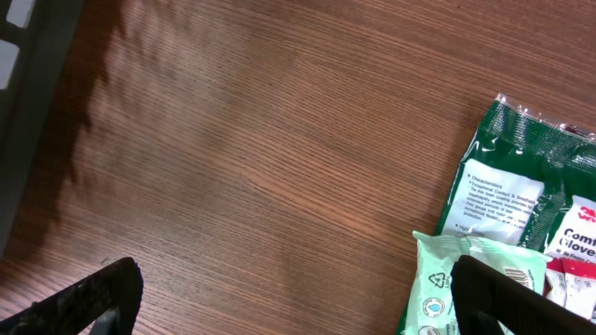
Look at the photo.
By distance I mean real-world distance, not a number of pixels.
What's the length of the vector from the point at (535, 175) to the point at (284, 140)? Just about 17.2 cm.
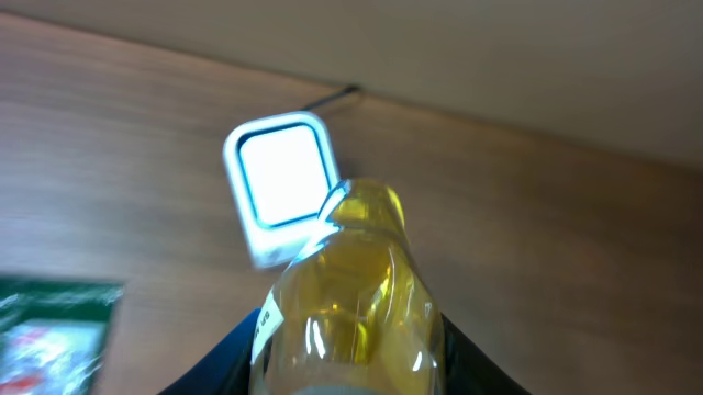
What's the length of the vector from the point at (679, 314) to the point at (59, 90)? Just about 76.2 cm.
